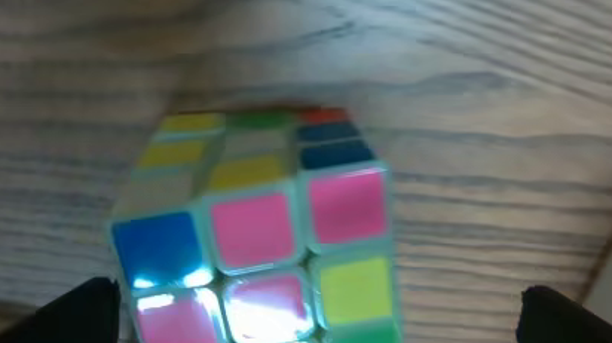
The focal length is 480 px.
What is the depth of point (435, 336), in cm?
18.4
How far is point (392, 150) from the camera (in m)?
0.160
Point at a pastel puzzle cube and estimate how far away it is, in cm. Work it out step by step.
Pixel: (253, 226)
Endpoints: (119, 263), (392, 247)
Size in pixels = sqrt((392 - 119)^2 + (263 - 247)^2) = 273 px
Actual size: about 5.6 cm
Distance = focal length * actual size / size in pixels = 480 * 5.6 / 273 = 9.8 cm
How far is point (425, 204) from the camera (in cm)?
16.7
